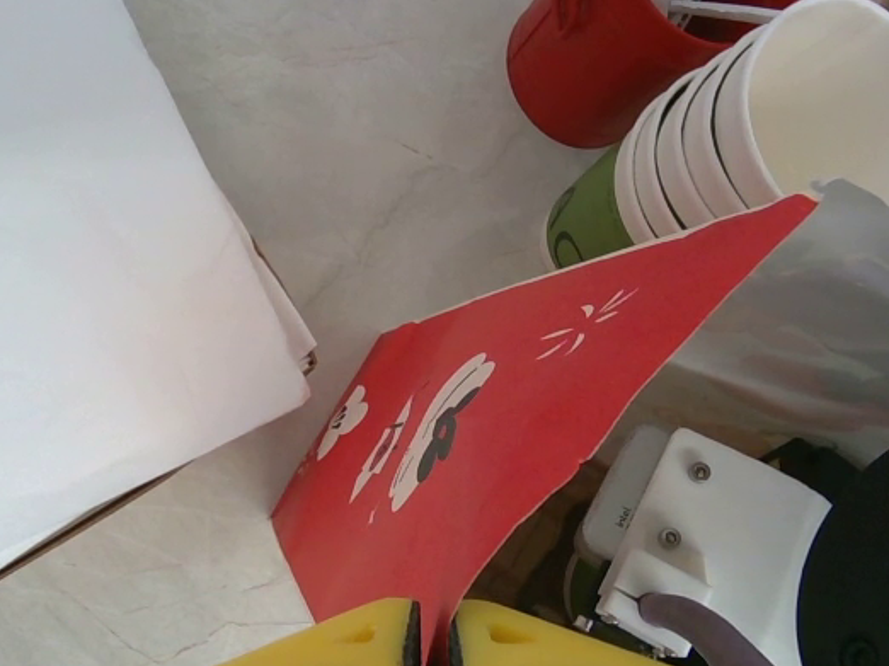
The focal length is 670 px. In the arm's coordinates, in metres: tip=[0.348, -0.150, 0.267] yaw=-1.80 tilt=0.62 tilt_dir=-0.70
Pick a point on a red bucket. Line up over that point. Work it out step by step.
Red bucket: at (593, 50)
Where the gripper would land: (374, 584)
Error right in the picture: about 0.134 m
Error up in the picture: about 0.206 m
Picture right, in the arm's axes = (cos(yaw), sin(yaw)) = (cos(-1.80), sin(-1.80)) = (-0.227, -0.974)
Picture up, in the arm's axes = (-sin(yaw), cos(yaw)) = (0.974, -0.227)
Move = error right * picture right + error up * picture up = 0.134 * (-0.227, -0.974) + 0.206 * (0.974, -0.227) = (0.170, -0.177) m
Goal = tip + move = (0.348, -0.150) + (0.170, -0.177) = (0.518, -0.327) m
Length of the move = sqrt(0.170^2 + (-0.177)^2) = 0.245 m
Lined up before moving (within 0.02 m)? 0.245 >= 0.02, so no
